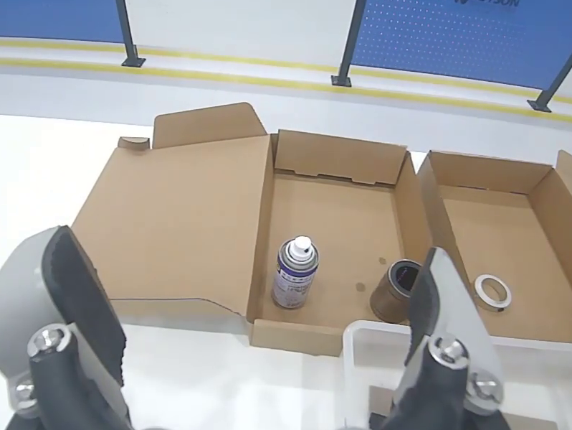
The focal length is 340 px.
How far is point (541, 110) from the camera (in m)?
2.32
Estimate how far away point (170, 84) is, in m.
2.27
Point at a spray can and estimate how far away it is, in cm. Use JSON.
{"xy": [296, 267], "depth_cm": 35.5}
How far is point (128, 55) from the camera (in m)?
2.39
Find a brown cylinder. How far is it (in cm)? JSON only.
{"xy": [391, 293], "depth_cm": 38.5}
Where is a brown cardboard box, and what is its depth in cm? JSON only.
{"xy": [184, 222], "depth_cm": 44.9}
